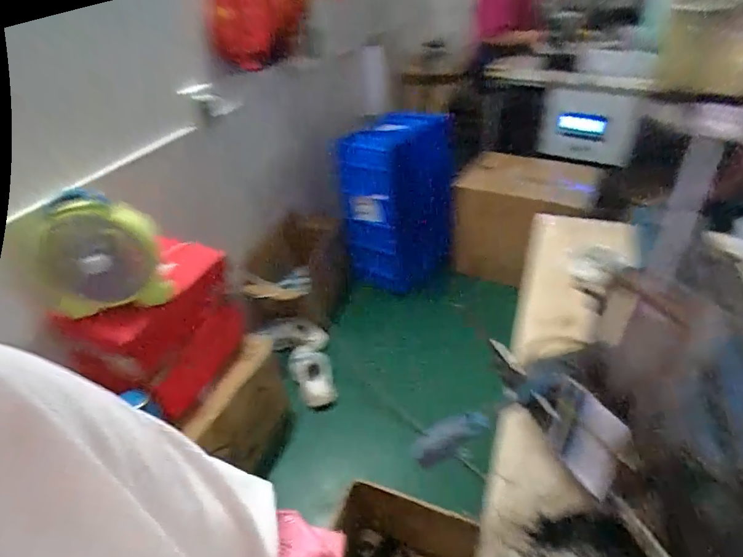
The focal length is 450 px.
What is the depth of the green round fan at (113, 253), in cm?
87.8
